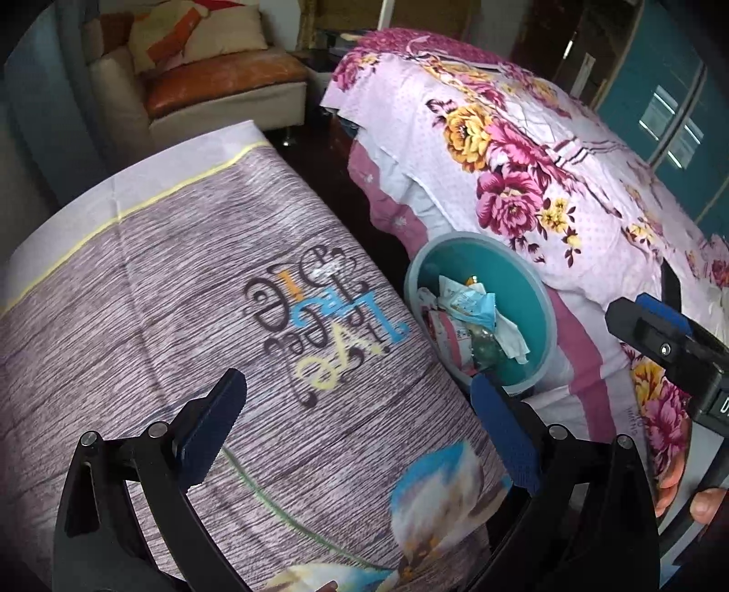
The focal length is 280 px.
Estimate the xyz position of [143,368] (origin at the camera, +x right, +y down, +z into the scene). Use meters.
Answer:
(-0.178, 0.059, 0.178)

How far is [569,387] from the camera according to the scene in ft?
1.059

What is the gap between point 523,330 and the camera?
39.2 cm

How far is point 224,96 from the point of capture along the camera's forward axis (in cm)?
73.5

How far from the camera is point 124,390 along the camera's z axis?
0.165m

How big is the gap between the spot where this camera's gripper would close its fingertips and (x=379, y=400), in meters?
0.084

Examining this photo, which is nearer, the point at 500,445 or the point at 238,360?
the point at 500,445

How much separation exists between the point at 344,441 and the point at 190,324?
0.155m

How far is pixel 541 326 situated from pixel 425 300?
184 millimetres

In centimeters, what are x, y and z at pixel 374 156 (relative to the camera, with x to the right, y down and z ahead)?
(4.3, -34.0, 62.3)

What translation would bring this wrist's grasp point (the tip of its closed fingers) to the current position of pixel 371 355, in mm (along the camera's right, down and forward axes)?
(11, 11, 86)

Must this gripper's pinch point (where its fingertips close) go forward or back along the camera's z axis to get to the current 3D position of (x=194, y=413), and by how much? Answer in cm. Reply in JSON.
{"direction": "back", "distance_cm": 5.7}

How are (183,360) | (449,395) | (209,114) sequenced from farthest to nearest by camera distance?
(209,114), (449,395), (183,360)

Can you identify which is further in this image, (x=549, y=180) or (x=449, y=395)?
(x=549, y=180)

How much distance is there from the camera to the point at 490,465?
0.611 feet

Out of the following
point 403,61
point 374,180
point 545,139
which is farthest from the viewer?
point 374,180

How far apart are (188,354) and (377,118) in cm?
58.6

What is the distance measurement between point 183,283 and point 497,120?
511 millimetres

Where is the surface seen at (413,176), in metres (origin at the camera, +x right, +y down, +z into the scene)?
(0.112, -0.238, 0.514)

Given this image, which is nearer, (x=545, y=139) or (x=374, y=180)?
(x=545, y=139)

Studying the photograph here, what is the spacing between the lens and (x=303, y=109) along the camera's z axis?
97.7cm

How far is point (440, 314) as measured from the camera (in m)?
0.373

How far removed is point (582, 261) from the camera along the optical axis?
28.8 cm

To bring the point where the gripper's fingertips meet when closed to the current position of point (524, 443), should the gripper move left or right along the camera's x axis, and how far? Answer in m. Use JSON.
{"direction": "right", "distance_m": 0.050}

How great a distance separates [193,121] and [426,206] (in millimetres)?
884

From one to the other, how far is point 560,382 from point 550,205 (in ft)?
0.925

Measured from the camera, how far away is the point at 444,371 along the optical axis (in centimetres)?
23.9
